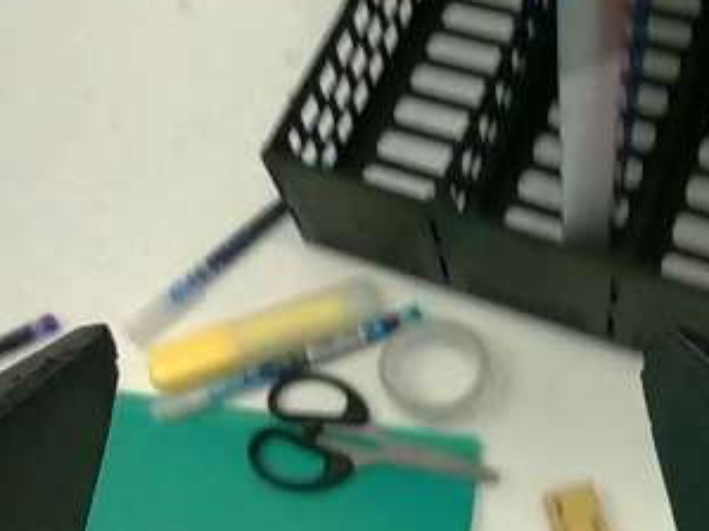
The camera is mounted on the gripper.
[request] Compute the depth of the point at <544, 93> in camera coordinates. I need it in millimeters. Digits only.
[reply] 498
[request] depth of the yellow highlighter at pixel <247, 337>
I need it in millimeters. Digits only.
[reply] 465
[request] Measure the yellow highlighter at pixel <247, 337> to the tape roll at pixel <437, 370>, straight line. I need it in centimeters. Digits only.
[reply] 9.5
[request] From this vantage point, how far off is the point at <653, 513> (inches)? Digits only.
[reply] 16.0
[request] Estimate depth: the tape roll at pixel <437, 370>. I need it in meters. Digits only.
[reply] 0.449
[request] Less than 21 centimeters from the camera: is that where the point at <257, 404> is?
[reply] no
